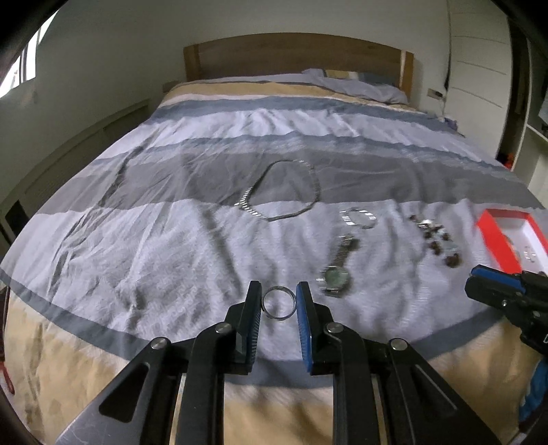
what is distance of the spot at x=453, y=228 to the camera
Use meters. The camera is 0.217 m from the spot at x=453, y=228.
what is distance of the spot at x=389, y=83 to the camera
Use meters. The camera is 1.153 m from the spot at x=389, y=83.
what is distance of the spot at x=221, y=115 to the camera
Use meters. The camera is 0.639 m from the spot at x=221, y=115.
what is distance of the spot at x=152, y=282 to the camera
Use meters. The camera is 0.170 m from the spot at x=152, y=282.
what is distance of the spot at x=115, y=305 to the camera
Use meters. The camera is 0.147 m from the spot at x=115, y=305.
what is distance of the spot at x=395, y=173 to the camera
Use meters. The camera is 0.311 m from the spot at x=395, y=173.
